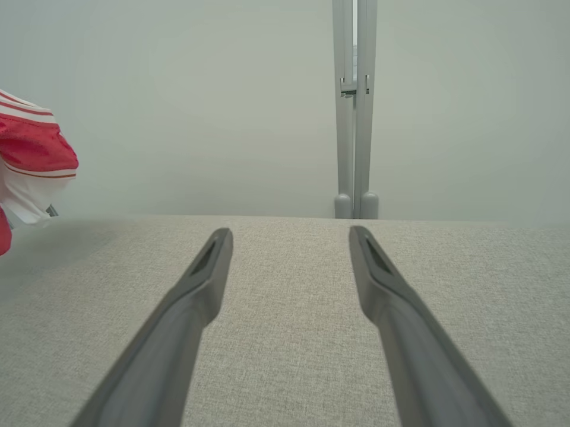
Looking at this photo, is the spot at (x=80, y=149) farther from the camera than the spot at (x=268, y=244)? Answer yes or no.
Yes.
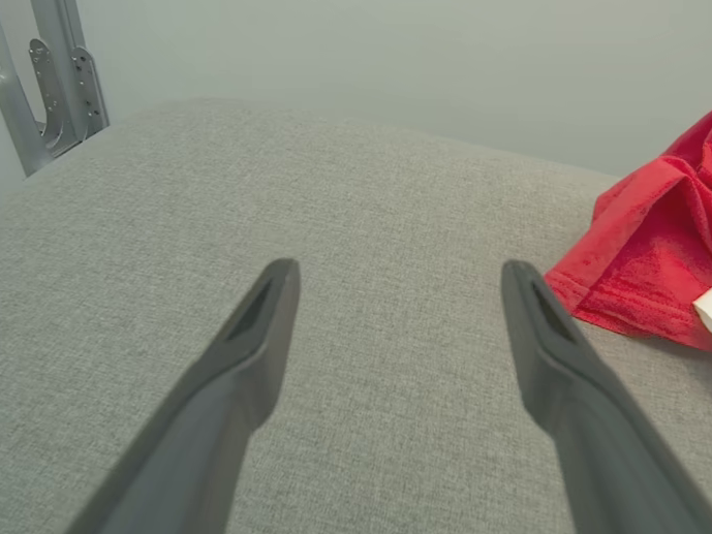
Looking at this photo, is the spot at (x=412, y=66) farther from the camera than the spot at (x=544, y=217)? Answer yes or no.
Yes.
